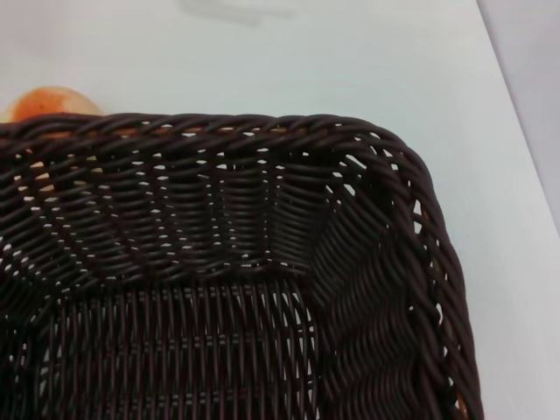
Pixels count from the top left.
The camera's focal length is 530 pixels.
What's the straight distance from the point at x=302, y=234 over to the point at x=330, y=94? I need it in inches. about 6.1 in
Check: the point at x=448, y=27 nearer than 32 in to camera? yes
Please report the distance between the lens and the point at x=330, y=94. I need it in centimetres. about 38.5 cm
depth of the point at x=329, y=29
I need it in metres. about 0.422 m
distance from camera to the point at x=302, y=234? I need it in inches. about 10.5 in
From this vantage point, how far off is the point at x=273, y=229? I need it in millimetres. about 267 mm
